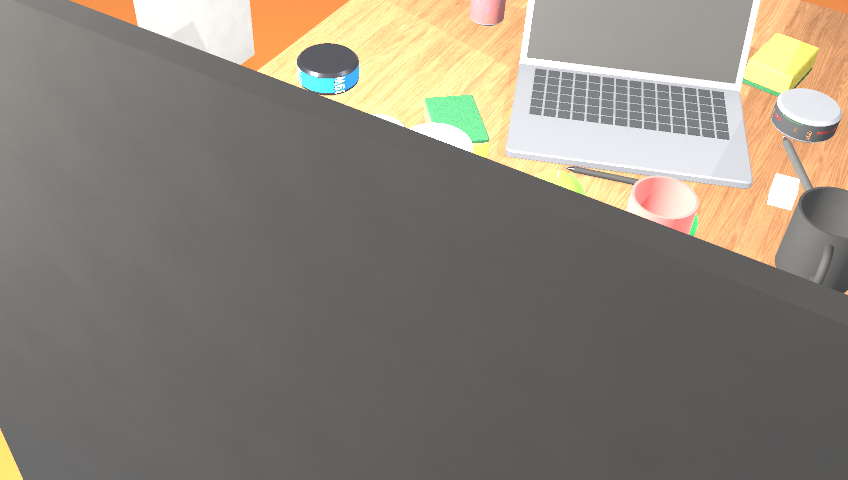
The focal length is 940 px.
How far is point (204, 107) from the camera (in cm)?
57.1
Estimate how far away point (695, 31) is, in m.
1.29
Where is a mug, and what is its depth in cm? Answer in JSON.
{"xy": [815, 244], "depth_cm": 100.4}
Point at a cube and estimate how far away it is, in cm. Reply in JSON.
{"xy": [783, 191], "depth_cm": 113.4}
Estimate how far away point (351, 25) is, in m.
1.42
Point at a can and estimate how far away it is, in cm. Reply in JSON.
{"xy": [328, 69], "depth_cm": 126.5}
